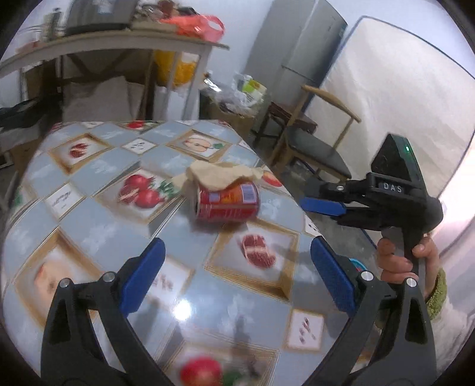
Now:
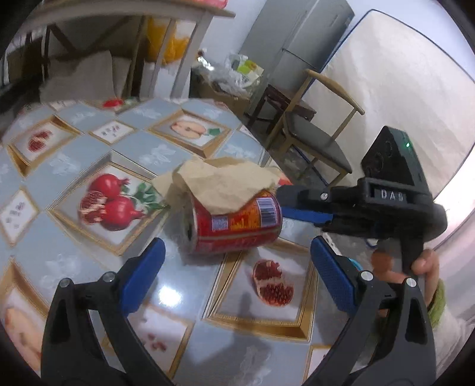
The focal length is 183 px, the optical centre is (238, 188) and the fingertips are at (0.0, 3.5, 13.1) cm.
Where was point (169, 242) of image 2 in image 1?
[183, 217]
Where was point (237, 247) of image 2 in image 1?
[227, 216]
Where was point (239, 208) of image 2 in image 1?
[226, 186]
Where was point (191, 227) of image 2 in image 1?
[197, 204]
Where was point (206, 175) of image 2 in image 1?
[206, 167]
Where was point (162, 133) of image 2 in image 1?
[177, 147]
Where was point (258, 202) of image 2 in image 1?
[241, 186]
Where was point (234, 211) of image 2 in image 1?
[223, 188]
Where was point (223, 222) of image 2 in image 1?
[217, 196]
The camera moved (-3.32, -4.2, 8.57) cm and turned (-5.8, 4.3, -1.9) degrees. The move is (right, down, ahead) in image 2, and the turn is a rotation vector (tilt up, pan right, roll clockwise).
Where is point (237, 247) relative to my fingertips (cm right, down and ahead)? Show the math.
Same point in image 1: (227, 216)
Lens distortion: small
Without the rotation = (227, 216) rotated by (5.8, -4.3, 1.9) degrees = (213, 197)
Disparity in y = 197 − 247 = -50 px
Pixels from centre = 197 − 188 = 9 px
Depth = (focal length × move down − pixels from centre × move ahead) ÷ disparity = (183 × (-4.2) − 9 × 8.57) ÷ (-50) = (-768.6 − 77.13) ÷ (-50) = -845.73 ÷ (-50) = 16.9 cm
Right of the camera ≈ -0.1 cm
Down from the camera ≈ 5.6 cm
Offset = (right, down, depth) − fingertips = (-0.1, 5.6, 16.9) − (0.0, 3.5, 13.1) = (-0.1, 2.1, 3.8) cm
Between the fingers? no
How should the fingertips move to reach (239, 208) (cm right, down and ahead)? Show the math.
Same point in image 1: (226, 186)
Lens distortion: small
Without the rotation = (226, 186) rotated by (5.8, -4.3, 1.9) degrees = (212, 167)
Disparity in y = 167 − 208 = -41 px
Pixels from centre = 167 − 188 = -21 px
Depth = (focal length × move down − pixels from centre × move ahead) ÷ disparity = (183 × (-4.2) − (-21) × 8.57) ÷ (-41) = (-768.6 − (-179.97)) ÷ (-41) = -588.63 ÷ (-41) = 14.4 cm
Right of the camera = (x − centre x) × depth ÷ focal length = (239 − 238) × 14.4 ÷ 183 = 0.1 cm
Down from the camera = (y − centre y) × depth ÷ focal length = (208 − 188) × 14.4 ÷ 183 = 1.6 cm
Offset = (right, down, depth) − fingertips = (0.1, 1.6, 14.4) − (0.0, 3.5, 13.1) = (0.1, -1.9, 1.3) cm
Between the fingers? no
